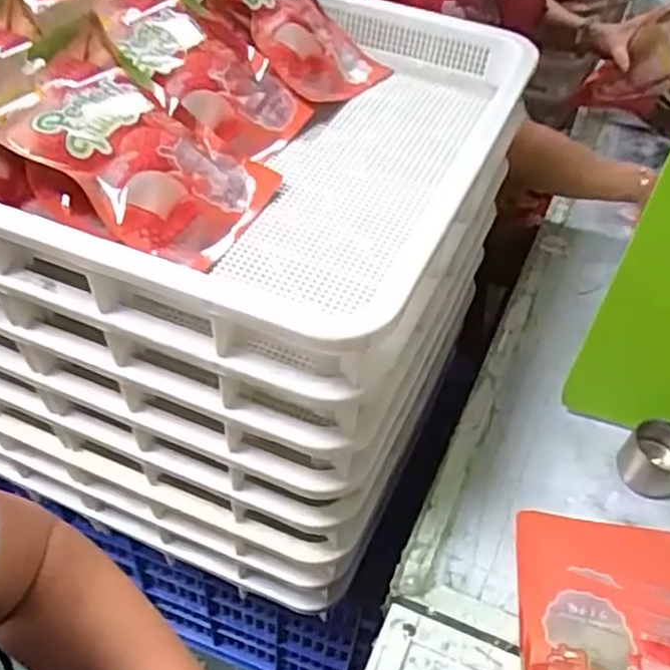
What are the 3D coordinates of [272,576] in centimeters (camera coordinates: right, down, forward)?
(-6.7, 25.9, 71.5)

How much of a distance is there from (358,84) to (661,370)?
0.414m

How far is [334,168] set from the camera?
2.100ft

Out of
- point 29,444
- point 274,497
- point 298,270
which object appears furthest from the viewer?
point 29,444

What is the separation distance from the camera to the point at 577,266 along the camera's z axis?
896 millimetres

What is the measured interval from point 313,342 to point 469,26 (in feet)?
1.510

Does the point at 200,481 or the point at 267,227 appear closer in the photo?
the point at 267,227

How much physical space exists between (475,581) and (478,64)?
0.526m

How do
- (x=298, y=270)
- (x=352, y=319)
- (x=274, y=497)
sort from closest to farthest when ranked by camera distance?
(x=352, y=319)
(x=298, y=270)
(x=274, y=497)

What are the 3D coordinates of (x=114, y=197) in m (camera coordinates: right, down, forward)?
(-0.161, -0.098, 0.515)

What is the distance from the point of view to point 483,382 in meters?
0.761

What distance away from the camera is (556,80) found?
122.5 centimetres

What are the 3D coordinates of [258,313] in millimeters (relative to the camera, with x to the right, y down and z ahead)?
(-49, -12, 449)

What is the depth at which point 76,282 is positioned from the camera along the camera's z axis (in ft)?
1.770

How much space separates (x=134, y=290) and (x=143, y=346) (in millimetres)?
59

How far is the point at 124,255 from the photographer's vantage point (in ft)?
1.562

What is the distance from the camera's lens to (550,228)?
3.180 ft

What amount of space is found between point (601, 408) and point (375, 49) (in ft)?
1.495

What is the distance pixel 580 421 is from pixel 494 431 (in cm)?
9.4

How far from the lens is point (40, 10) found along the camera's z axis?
0.626 meters

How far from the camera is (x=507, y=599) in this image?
58.1 centimetres

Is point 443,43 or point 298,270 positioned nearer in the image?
point 298,270

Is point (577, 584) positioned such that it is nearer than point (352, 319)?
No
